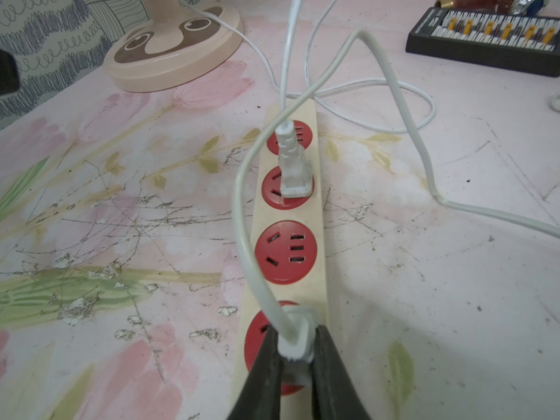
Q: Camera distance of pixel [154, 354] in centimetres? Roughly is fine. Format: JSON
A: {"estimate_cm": 15}
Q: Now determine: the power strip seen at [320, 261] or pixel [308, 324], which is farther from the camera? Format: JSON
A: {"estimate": "power strip seen at [320, 261]"}
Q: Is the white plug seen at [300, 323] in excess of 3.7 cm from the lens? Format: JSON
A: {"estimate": true}
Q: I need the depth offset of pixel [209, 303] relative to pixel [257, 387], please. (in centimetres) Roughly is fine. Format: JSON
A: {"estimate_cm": 10}
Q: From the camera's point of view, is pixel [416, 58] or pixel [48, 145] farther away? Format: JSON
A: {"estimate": "pixel [48, 145]"}
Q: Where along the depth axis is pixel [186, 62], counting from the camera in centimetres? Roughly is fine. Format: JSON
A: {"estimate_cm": 31}
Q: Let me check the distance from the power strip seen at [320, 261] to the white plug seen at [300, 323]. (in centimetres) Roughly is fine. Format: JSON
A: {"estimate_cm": 5}
